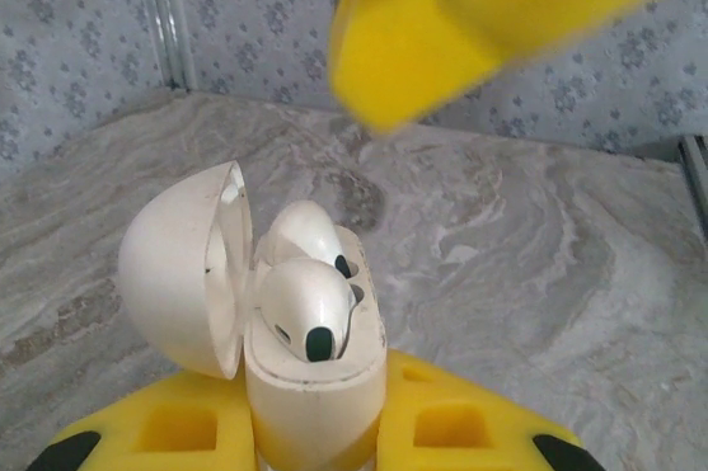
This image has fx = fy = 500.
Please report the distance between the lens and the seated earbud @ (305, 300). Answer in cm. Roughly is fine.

7 cm

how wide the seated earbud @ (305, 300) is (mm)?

14 mm

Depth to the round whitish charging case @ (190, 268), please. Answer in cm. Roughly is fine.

6 cm

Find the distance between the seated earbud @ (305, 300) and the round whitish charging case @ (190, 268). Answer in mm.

16 mm

